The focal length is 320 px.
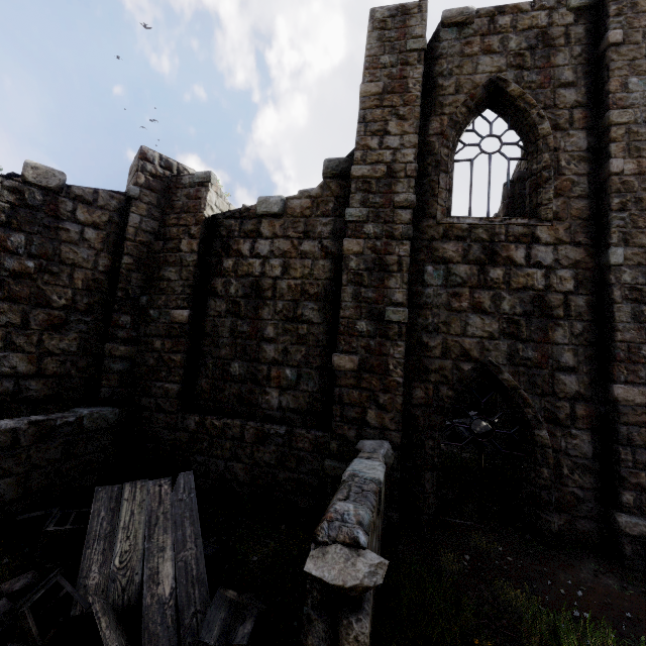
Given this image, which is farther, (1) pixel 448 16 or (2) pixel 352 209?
(1) pixel 448 16

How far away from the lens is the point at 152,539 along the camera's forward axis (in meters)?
4.58

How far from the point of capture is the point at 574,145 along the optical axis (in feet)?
20.7

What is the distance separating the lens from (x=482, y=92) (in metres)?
6.93

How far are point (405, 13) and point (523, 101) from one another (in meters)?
3.33

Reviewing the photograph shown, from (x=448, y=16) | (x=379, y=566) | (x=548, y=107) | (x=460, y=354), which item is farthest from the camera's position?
(x=448, y=16)

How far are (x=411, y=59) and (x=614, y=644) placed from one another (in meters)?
9.87

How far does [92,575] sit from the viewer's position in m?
4.08

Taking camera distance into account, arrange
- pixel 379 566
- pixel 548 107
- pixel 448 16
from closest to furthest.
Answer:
pixel 379 566
pixel 548 107
pixel 448 16

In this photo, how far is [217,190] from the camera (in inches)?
316

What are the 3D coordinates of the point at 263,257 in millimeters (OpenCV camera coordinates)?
(-1343, -1480, 7344)

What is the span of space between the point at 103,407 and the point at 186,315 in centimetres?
249

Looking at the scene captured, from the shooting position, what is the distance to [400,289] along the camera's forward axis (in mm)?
6223

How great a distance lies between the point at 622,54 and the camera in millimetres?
6074

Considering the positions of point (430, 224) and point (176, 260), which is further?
point (176, 260)

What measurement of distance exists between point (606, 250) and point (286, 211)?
6222 millimetres

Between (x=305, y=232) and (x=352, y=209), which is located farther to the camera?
(x=305, y=232)

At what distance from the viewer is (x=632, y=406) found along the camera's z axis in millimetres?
5203

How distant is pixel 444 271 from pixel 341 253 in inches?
83.9

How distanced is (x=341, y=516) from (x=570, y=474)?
16.3ft

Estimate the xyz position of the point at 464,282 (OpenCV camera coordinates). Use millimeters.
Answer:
(2773, -799, 6316)

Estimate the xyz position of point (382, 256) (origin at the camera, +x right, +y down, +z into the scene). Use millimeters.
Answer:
(1168, -1307, 6387)

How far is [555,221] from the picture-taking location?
616cm
